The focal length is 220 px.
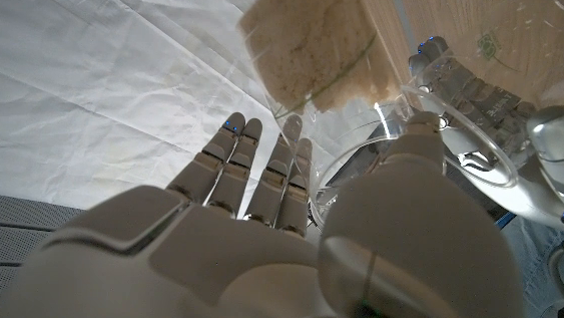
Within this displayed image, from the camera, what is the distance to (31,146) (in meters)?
0.492

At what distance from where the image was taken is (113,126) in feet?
1.799

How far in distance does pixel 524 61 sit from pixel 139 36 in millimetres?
676

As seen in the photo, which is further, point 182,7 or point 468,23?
point 182,7

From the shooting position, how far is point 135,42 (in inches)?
19.06

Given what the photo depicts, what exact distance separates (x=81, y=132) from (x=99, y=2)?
27.9 centimetres

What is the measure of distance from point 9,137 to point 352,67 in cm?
73.7

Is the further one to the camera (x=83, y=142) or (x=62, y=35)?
(x=83, y=142)

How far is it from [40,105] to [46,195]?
0.239 meters

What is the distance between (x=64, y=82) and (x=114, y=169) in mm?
227

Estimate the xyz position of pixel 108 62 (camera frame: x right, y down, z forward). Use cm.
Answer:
(-38.4, -19.6, 47.9)

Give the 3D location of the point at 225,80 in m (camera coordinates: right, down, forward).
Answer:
(-0.157, -0.199, 0.616)

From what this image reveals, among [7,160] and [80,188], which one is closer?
[7,160]

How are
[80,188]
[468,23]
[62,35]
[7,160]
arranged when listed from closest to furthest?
[468,23]
[62,35]
[7,160]
[80,188]

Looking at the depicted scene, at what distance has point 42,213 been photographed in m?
0.994

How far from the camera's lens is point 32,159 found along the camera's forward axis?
1.654ft

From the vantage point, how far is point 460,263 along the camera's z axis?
4.8cm

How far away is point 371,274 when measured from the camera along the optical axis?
0.045m

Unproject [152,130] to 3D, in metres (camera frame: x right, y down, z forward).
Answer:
(-0.357, -0.071, 0.598)

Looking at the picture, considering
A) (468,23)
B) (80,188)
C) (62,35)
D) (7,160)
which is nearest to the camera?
(468,23)

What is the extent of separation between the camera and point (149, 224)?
6.1cm

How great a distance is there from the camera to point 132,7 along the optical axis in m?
0.453

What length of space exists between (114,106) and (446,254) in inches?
26.24
